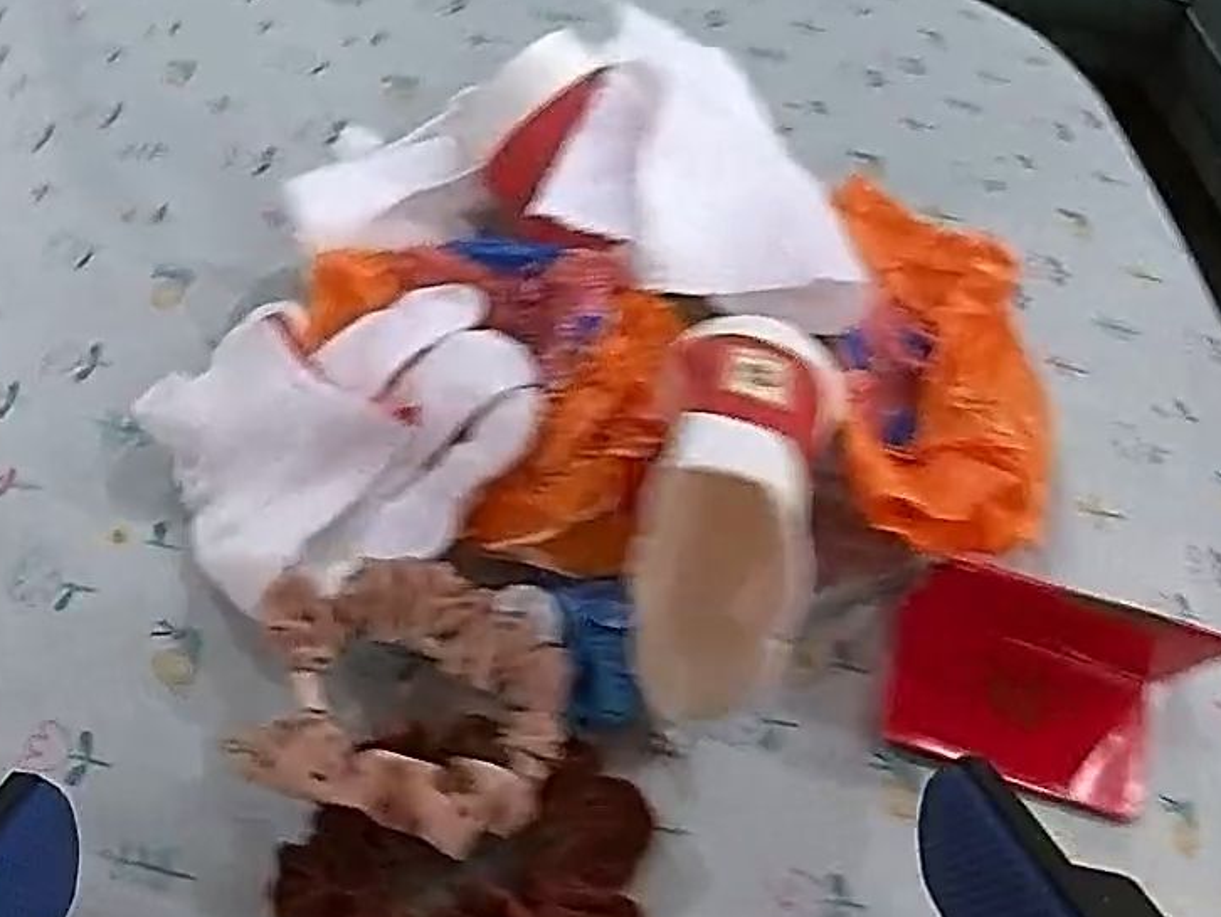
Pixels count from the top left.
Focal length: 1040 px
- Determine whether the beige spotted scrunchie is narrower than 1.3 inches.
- No
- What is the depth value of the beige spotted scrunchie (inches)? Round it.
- Approximately 10 inches
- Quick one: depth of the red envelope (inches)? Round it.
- Approximately 11 inches
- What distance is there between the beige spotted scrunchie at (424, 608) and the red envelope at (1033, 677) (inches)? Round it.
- Approximately 7 inches
